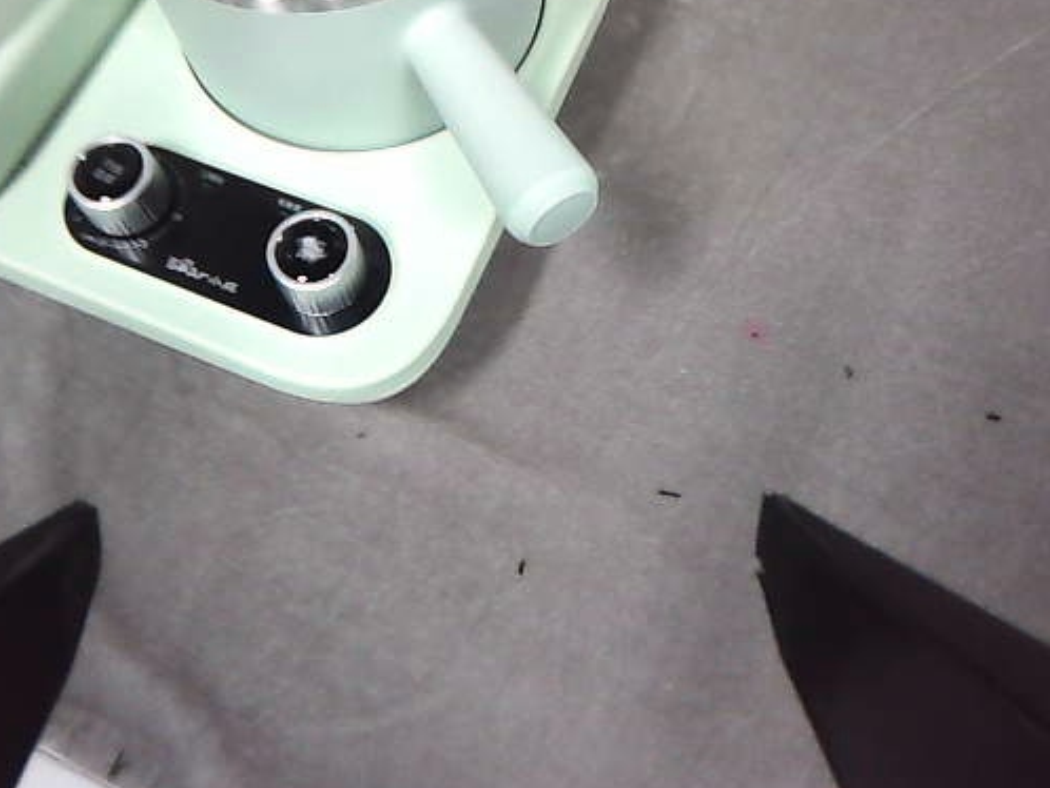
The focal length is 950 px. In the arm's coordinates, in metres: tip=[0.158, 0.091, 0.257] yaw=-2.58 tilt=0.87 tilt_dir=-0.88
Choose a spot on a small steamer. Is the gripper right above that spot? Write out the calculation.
Small steamer: at (346, 72)
Where the gripper would land: (524, 706)
Gap right in the picture: about -0.047 m
Gap up in the picture: about 0.192 m
Picture right, in the arm's axes = (cos(yaw), sin(yaw)) = (cos(-2.58), sin(-2.58)) = (-0.846, -0.533)
Picture up, in the arm's axes = (-sin(yaw), cos(yaw)) = (0.533, -0.846)
Move = gap right * picture right + gap up * picture up = -0.047 * (-0.846, -0.533) + 0.192 * (0.533, -0.846) = (0.142, -0.137) m
New position = tip + move = (0.158, 0.091) + (0.142, -0.137) = (0.300, -0.046) m
Distance to move = sqrt(0.142^2 + (-0.137)^2) = 0.197 m
Lined up (within 0.02 m)? 0.197 >= 0.02, so no
